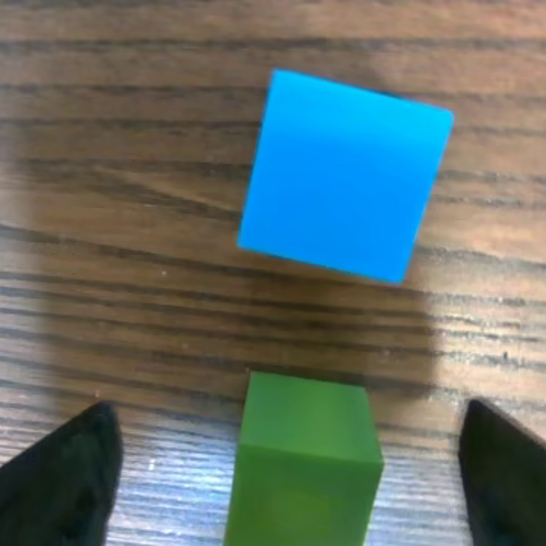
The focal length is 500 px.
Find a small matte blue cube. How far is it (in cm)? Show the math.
Location: (354, 141)
Endpoints: (324, 265), (365, 89)
Apparent size = sqrt((365 - 324)^2 + (265 - 89)^2) = 181 px
Real size: about 2.6 cm
Distance from the camera = focal length * real size / apparent size = 500 * 2.6 / 181 = 7.2 cm
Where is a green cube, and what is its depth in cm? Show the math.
Location: (310, 452)
Endpoints: (236, 458), (379, 478)
Apparent size = sqrt((379 - 236)^2 + (478 - 458)^2) = 144 px
Real size: about 2.5 cm
Distance from the camera = focal length * real size / apparent size = 500 * 2.5 / 144 = 8.7 cm
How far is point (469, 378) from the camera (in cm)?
11.0
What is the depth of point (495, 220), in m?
0.10
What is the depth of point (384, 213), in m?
0.07
